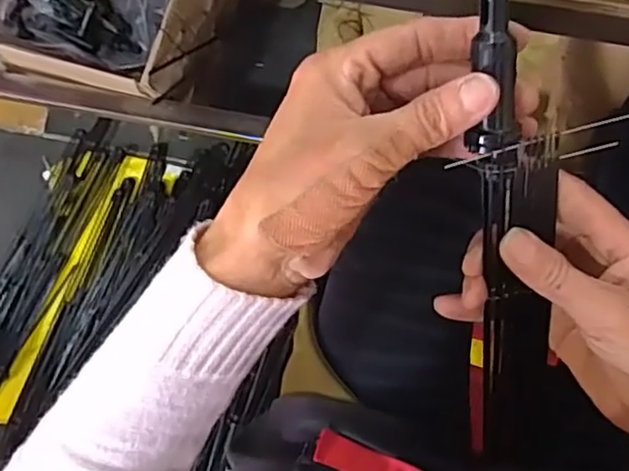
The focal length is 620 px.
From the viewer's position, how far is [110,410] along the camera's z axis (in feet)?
0.969

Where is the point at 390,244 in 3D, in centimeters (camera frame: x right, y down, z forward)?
(5.6, 0.7, 42.9)

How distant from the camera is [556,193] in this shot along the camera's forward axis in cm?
27.5

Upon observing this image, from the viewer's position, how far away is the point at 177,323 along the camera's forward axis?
276 millimetres

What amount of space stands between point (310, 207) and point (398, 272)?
0.638 ft

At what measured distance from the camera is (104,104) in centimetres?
98.6

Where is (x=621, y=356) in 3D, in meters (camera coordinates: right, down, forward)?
(0.137, 0.054, 0.258)

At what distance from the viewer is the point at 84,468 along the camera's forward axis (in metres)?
0.306

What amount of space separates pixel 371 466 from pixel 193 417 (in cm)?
15.2

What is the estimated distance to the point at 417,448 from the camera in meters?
0.423

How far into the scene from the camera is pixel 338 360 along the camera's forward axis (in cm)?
43.6

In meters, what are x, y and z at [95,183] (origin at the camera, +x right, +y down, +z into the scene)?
(-0.369, -0.086, 1.155)

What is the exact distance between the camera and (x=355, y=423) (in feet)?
1.391

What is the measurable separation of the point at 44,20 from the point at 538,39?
0.728 meters

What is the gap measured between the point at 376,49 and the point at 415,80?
27 millimetres

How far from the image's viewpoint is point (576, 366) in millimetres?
301

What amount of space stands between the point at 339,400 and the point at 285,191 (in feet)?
0.734

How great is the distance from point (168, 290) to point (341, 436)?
0.202 meters
